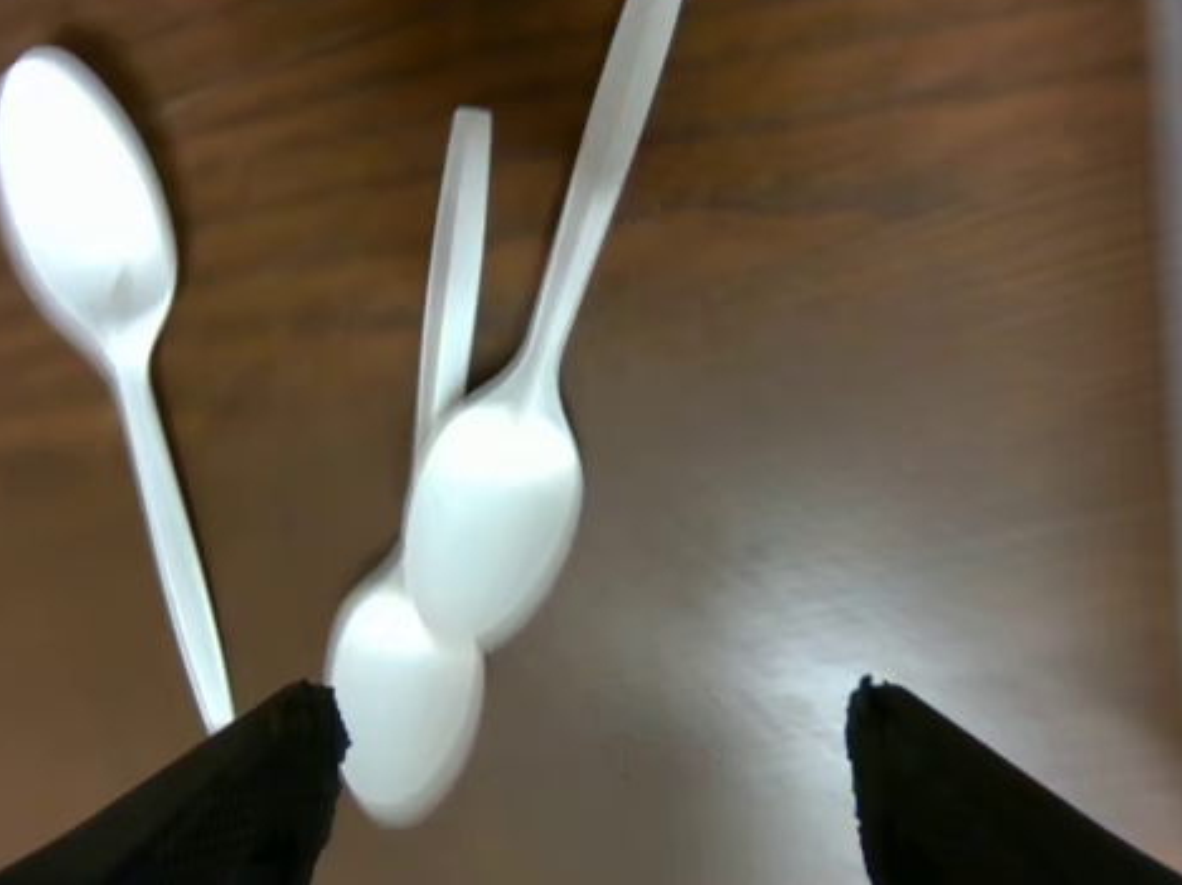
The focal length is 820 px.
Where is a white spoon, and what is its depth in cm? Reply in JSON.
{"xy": [79, 200], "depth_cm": 17.3}
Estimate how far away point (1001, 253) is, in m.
0.175
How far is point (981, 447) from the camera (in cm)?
18.5
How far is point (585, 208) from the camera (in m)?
0.179
